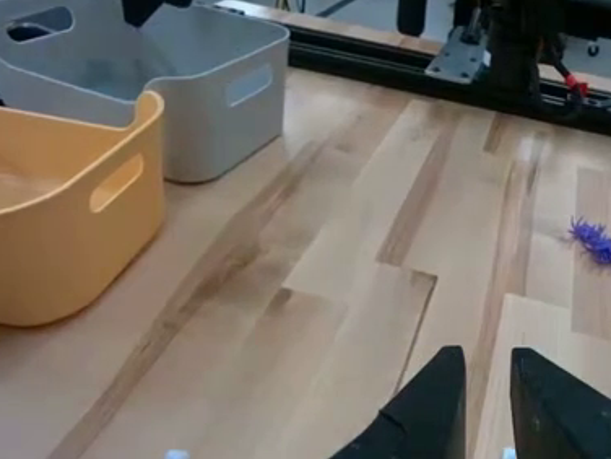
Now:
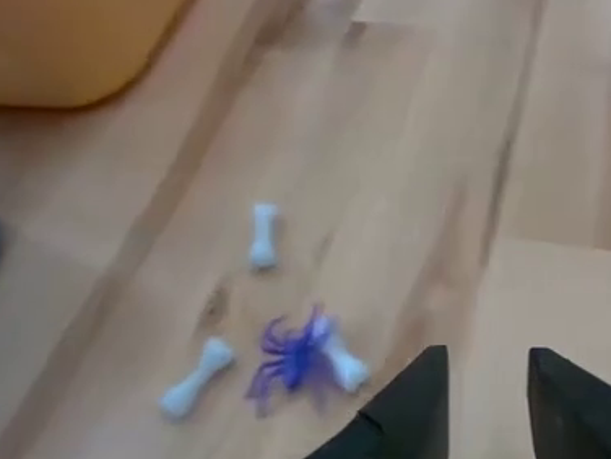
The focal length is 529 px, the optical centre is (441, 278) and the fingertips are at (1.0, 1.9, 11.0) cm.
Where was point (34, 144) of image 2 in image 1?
out of view
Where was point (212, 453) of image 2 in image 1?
out of view
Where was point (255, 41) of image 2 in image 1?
[194, 294]
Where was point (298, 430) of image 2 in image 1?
out of view
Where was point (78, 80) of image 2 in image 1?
[36, 305]
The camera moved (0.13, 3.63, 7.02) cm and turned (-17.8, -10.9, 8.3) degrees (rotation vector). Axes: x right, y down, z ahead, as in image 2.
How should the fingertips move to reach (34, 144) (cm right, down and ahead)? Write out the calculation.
Same point in image 1: out of view, so can't triangulate
Depth ≈ 22.2 cm
Right of the camera ≈ -17.3 cm
Down from the camera ≈ -5.7 cm
From the fingertips = (right, down, depth) − fingertips = (-17.3, -5.7, 22.2) − (1.0, 1.9, 11.0) = (-18.3, -7.6, 11.2) cm
Is that point where the fingertips would close? no
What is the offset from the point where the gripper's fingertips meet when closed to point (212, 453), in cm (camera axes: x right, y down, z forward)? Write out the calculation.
Same point in image 1: out of view, so can't triangulate
Depth ≈ 14.6 cm
Right of the camera = (x − centre x) × depth / focal length = (212 − 441) × 14.6 / 529 = -6.3 cm
Down from the camera = (y − centre y) × depth / focal length = (453 − 278) × 14.6 / 529 = 4.8 cm
From the fingertips = (right, down, depth) − fingertips = (-6.3, 4.8, 14.6) − (1.0, 1.9, 11.0) = (-7.3, 2.9, 3.6) cm
Is that point where the fingertips would close? no
